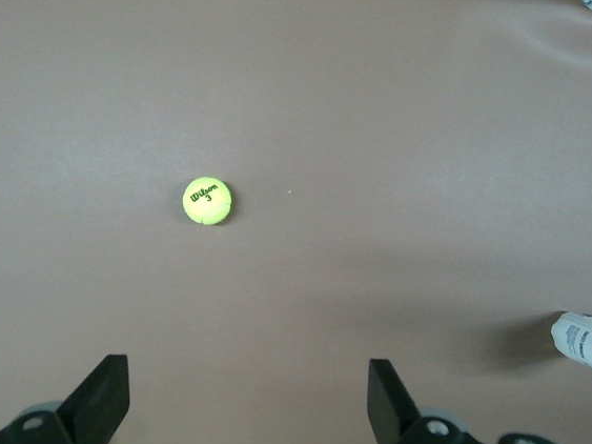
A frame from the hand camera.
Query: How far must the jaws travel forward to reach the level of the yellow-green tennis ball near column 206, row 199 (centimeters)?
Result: 41 centimeters
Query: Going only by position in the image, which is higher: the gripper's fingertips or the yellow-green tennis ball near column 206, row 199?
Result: The yellow-green tennis ball near column 206, row 199
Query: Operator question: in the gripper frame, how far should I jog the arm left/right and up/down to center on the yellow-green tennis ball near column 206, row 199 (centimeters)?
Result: Left: 8 centimeters; up: 7 centimeters
